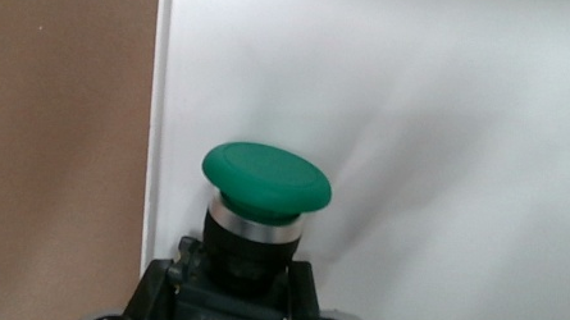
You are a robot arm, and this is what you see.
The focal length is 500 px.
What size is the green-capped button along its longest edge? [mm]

37

